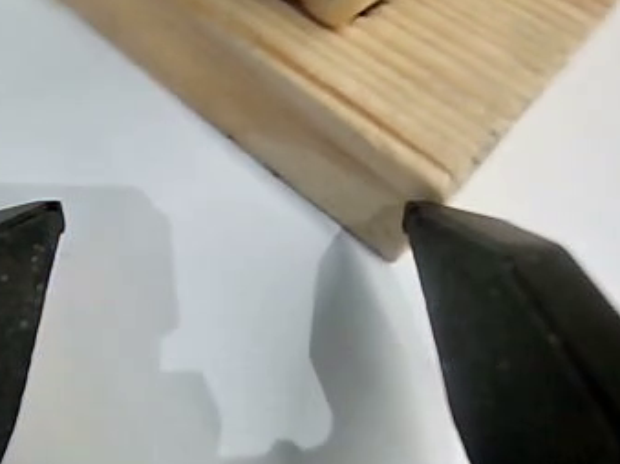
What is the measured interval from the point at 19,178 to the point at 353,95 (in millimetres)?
69

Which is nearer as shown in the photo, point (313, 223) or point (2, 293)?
point (2, 293)

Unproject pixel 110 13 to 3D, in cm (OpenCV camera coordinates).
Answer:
(-4.5, -5.0, 12.0)

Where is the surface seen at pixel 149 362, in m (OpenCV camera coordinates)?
(-0.028, 0.023, 0.098)

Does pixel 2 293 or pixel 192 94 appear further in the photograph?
pixel 192 94

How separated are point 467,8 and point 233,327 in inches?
3.13

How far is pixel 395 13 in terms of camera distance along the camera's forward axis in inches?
4.30

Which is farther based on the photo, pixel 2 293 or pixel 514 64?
pixel 514 64

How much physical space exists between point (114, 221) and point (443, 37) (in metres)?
0.07

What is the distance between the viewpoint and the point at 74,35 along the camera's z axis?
12.6cm

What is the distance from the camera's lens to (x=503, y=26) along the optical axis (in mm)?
113

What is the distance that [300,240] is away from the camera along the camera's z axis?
11.5 cm

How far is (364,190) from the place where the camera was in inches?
4.18

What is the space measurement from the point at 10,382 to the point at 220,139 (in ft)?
0.21

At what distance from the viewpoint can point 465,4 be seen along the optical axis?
0.375 ft

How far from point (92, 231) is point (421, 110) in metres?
0.07

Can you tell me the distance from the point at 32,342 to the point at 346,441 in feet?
0.18

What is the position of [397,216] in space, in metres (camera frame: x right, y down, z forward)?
(0.016, -0.003, 0.106)

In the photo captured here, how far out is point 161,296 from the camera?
0.10 metres

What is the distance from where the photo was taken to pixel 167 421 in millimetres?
94

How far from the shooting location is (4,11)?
0.12 m
